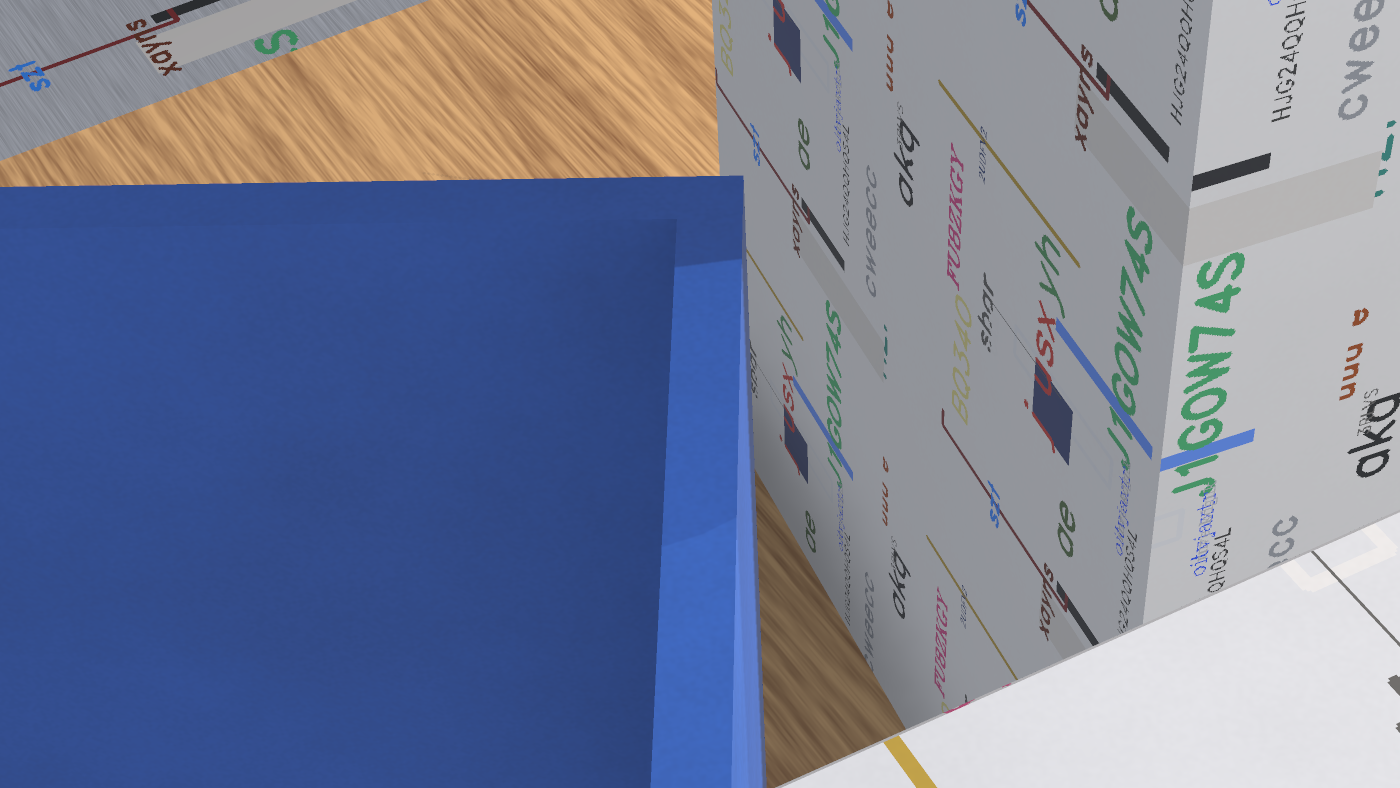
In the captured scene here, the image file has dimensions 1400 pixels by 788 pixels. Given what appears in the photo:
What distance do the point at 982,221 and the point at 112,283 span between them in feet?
0.38

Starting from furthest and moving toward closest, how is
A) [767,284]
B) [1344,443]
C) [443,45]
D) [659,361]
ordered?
[443,45], [767,284], [1344,443], [659,361]

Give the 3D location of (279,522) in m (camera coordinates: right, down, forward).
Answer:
(-0.051, 0.016, 0.331)

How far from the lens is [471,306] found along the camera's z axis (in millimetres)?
305

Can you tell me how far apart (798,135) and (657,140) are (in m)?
0.16

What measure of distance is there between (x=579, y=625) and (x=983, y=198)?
0.249 ft

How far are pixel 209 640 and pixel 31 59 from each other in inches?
52.16

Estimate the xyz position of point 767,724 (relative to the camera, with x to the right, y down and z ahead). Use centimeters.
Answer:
(1.1, 5.6, 46.1)

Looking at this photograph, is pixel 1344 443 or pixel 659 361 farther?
pixel 1344 443

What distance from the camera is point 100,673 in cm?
35.2

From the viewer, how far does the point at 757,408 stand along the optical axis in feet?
1.60

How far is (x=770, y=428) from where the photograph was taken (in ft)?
1.59

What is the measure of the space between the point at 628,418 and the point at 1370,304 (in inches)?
3.45

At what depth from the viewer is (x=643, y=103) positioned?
58.3 centimetres

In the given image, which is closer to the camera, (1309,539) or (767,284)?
(1309,539)

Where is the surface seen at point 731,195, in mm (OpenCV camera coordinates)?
(3, -22, 297)

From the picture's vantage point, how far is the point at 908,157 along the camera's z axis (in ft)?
1.23

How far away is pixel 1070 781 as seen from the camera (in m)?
0.23

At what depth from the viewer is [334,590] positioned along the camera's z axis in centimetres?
33.9

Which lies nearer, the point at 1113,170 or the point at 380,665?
the point at 1113,170

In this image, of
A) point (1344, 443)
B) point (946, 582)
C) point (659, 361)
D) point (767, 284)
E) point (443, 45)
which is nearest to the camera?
point (659, 361)

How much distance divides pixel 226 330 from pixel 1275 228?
0.12 metres

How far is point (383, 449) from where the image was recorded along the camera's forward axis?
0.32 meters
